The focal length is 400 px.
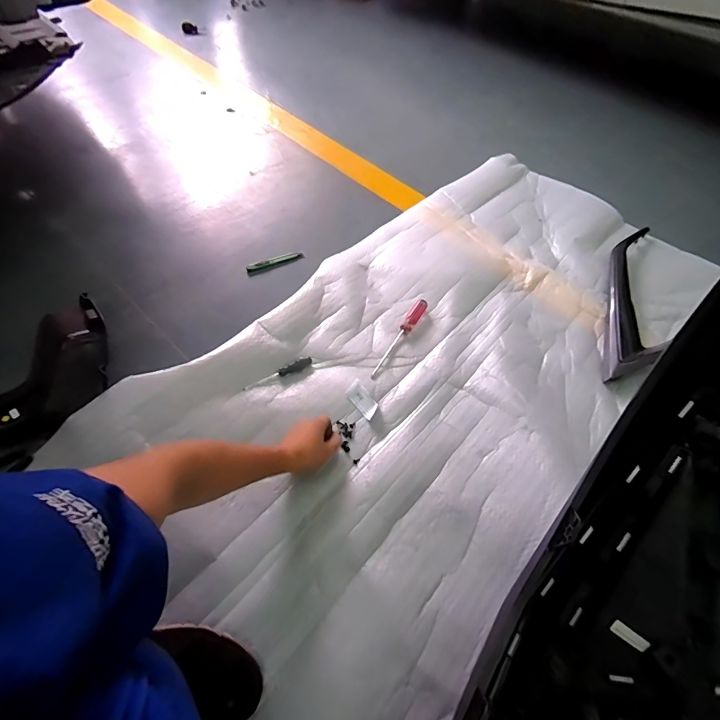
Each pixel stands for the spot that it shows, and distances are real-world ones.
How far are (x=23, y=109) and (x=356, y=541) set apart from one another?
1.629 metres

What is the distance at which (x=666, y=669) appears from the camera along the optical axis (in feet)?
1.421

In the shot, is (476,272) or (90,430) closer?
(90,430)

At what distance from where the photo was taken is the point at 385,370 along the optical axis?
80.7 centimetres

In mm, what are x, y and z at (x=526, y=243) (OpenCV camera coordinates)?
(455, -319, 1080)

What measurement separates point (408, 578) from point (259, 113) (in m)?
1.398

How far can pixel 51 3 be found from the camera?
0.921 meters

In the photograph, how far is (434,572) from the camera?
0.619 m

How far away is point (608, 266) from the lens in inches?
41.10

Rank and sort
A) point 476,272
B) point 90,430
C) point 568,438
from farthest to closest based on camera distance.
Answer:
1. point 476,272
2. point 568,438
3. point 90,430

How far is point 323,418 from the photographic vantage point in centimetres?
73.6

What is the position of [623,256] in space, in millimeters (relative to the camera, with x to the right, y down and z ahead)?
(711, -279, 1068)

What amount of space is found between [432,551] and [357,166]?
3.900 ft

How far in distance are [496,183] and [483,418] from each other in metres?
0.814

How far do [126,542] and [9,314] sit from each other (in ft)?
2.755

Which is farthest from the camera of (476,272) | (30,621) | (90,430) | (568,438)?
(476,272)

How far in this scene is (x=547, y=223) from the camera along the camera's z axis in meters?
1.129

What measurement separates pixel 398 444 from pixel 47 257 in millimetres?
874

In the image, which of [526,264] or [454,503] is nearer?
[454,503]

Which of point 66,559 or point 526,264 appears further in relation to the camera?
point 526,264

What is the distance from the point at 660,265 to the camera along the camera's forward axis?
106.4 cm

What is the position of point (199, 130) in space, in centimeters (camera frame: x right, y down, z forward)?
(-52.4, -75.0, 129.2)

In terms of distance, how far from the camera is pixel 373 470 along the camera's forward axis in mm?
684
